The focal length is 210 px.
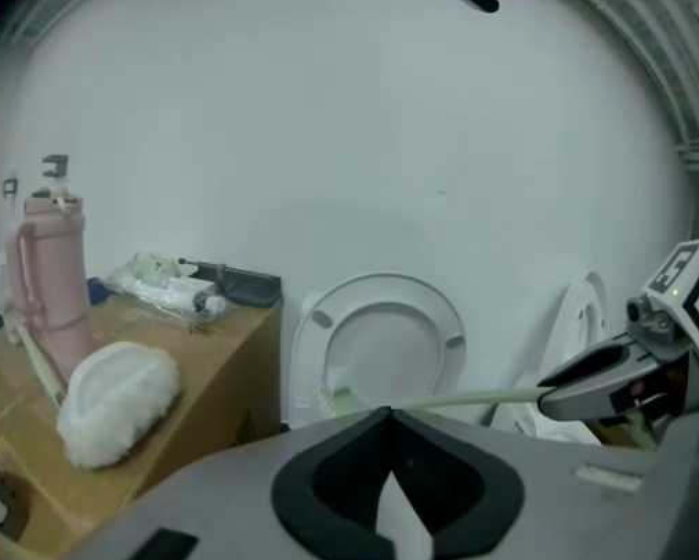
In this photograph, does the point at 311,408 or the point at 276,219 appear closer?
the point at 311,408

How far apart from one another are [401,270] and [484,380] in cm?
59.8

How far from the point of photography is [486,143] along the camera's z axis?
0.504 m

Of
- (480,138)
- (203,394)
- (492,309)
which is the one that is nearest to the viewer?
(203,394)

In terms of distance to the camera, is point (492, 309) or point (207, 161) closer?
point (207, 161)

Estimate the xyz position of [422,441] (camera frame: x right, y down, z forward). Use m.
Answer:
(0.028, 0.065, 0.066)

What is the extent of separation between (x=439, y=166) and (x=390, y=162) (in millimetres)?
143

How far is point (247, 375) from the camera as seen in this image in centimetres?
41.8

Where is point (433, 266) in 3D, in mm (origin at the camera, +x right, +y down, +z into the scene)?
(248, -46, 594)

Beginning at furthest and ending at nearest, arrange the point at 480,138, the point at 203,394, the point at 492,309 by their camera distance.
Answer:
the point at 492,309, the point at 480,138, the point at 203,394

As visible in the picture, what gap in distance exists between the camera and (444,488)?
0.159 ft

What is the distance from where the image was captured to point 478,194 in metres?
0.542

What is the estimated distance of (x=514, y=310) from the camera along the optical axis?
24.10 inches

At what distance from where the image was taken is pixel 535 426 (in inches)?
17.52

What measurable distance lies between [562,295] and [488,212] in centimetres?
51.2

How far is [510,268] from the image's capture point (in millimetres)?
585

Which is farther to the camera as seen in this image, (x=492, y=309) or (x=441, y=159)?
(x=492, y=309)

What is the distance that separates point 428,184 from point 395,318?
405mm

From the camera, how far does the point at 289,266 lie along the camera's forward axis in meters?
0.612

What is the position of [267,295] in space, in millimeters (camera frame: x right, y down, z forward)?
(-228, 39, 570)

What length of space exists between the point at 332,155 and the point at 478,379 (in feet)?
3.094

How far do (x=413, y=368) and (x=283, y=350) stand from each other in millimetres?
439

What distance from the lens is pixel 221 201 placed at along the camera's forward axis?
1.892 feet
